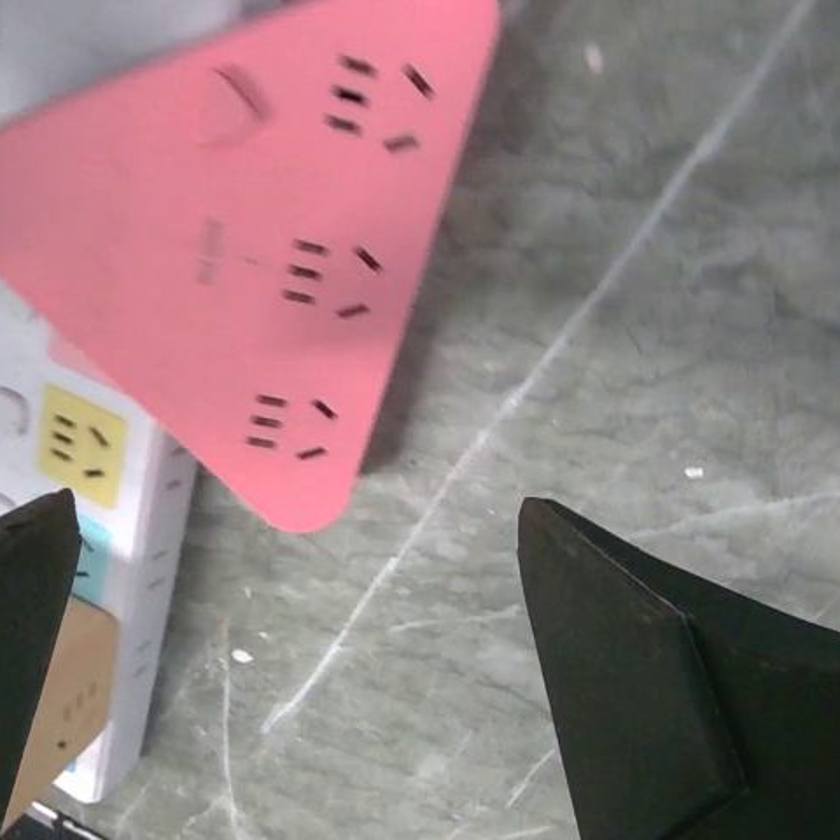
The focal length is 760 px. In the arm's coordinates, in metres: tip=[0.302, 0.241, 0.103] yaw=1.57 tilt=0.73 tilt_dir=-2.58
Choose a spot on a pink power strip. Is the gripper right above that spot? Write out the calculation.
Pink power strip: at (203, 209)
Going straight down, the gripper lands at: (440, 408)
Gap right in the picture: about -0.041 m
Gap up in the picture: about 0.057 m
Picture right, in the arm's axes = (cos(yaw), sin(yaw)) = (cos(1.57), sin(1.57)) = (0.001, 1.000)
Picture up, in the arm's axes = (-sin(yaw), cos(yaw)) = (-1.000, 0.001)
Move = gap right * picture right + gap up * picture up = -0.041 * (0.001, 1.000) + 0.057 * (-1.000, 0.001) = (-0.057, -0.041) m
New position = tip + move = (0.302, 0.241) + (-0.057, -0.041) = (0.245, 0.200) m
Length of the move = sqrt((-0.057)^2 + (-0.041)^2) = 0.070 m
Lined up (within 0.02 m)? 0.070 >= 0.02, so no
